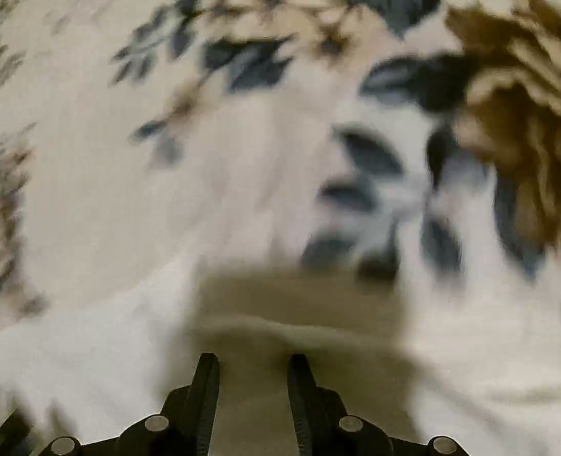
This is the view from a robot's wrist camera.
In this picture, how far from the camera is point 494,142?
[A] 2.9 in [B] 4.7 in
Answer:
[B]
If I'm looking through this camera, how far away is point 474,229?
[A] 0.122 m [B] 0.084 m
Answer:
[A]
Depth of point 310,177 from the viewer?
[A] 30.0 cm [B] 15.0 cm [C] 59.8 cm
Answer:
[B]
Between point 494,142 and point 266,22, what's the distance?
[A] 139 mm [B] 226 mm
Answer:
[A]
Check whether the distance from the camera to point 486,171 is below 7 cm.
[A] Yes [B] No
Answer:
[B]
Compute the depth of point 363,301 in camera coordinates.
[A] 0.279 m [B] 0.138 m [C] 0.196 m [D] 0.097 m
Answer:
[B]
